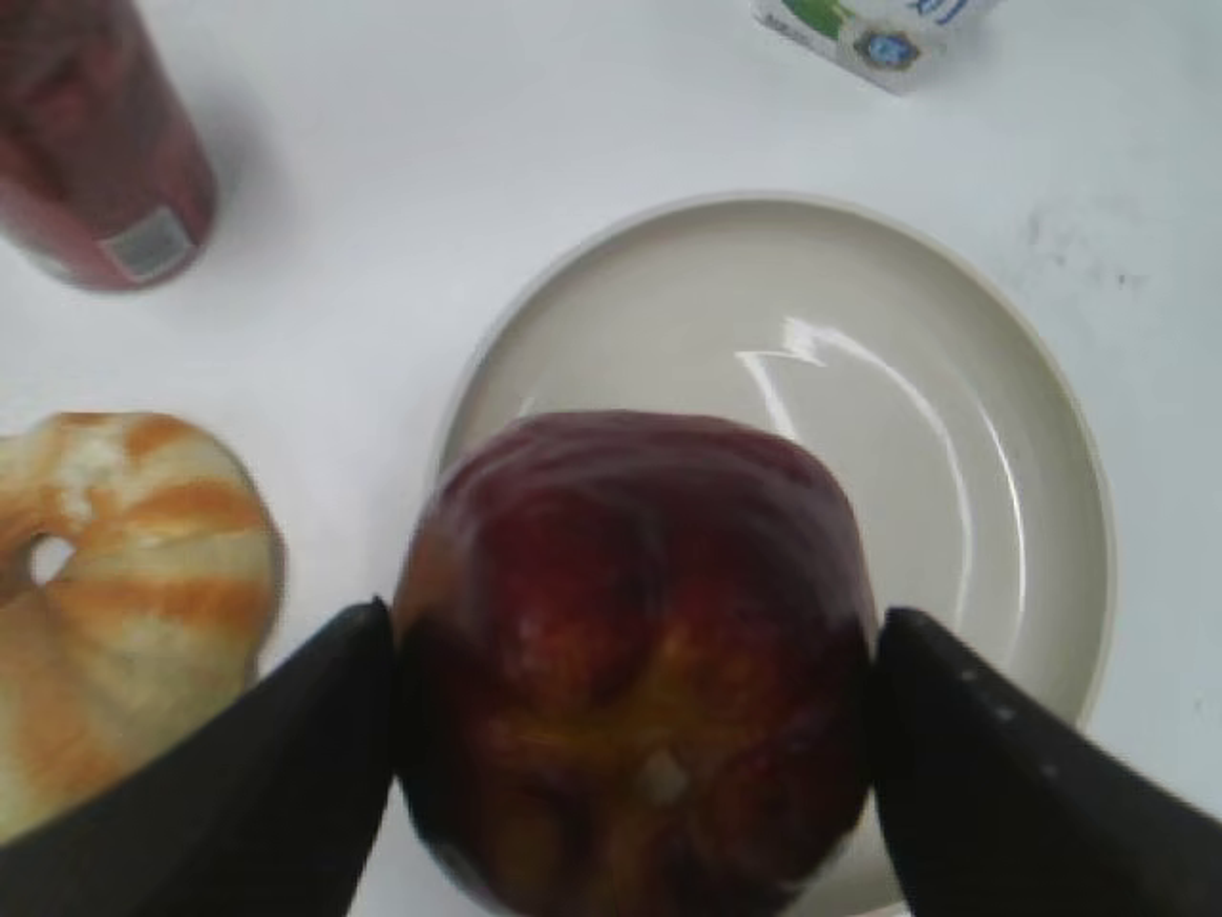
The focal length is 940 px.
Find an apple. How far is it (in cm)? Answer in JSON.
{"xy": [632, 631], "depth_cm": 9.3}
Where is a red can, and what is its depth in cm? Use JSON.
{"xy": [86, 144], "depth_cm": 19.6}
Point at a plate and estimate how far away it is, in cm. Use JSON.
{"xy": [917, 440], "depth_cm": 30.0}
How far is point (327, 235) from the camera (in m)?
0.279
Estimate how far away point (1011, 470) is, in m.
0.300
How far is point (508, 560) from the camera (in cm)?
9.8
